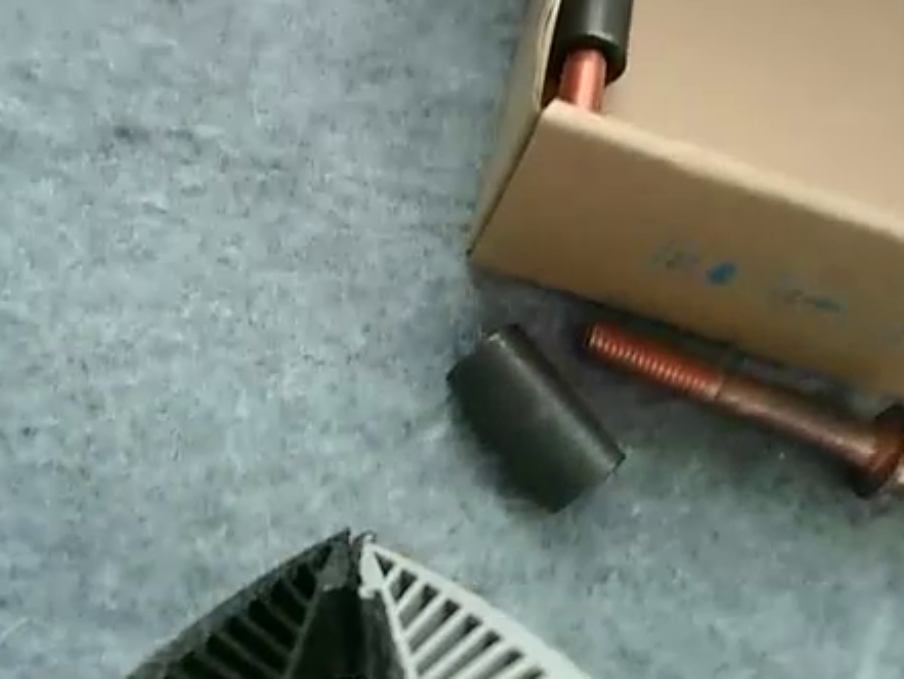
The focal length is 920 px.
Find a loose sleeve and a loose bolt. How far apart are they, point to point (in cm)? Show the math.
Loose sleeve: pixel (533, 419), depth ~ 17.2 cm
Loose bolt: pixel (759, 401), depth ~ 18.9 cm
Offset across the image ~ 4.8 cm
Depth offset = 18.9 - 17.2 = 1.7 cm
Straight-line distance = sqrt(offset across the image**2 + depth offset**2) = sqrt(4.8**2 + 1.7**2) = 5.1 cm
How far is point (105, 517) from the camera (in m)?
0.166
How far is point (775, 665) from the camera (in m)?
0.179
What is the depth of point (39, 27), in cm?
19.8
